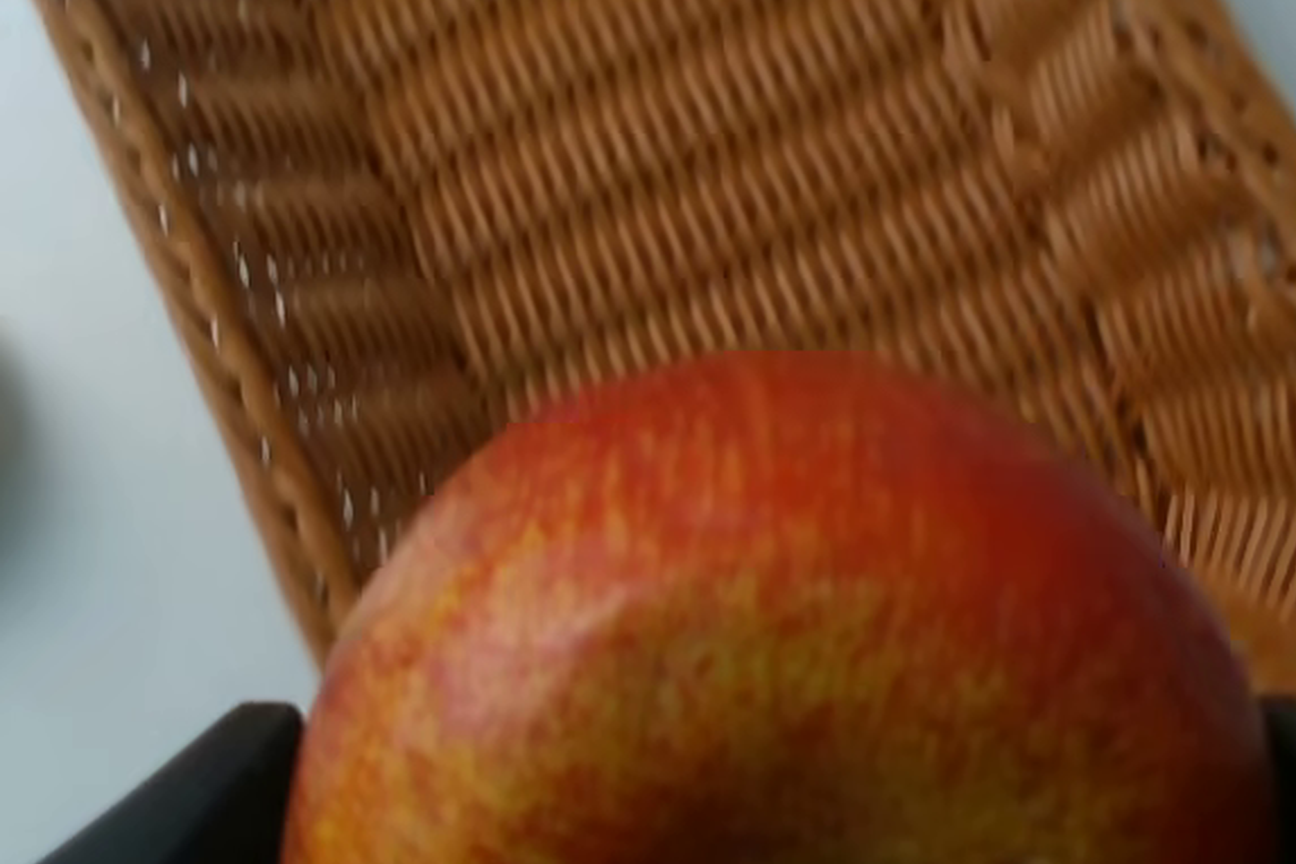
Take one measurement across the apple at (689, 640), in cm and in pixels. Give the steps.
Real span ≈ 6.2 cm
Edge pixels: (340, 640), (1227, 640)
Span in pixels = 1227 - 340 = 887 px
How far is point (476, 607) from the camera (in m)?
0.09
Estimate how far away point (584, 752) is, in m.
0.08
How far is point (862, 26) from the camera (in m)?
0.31
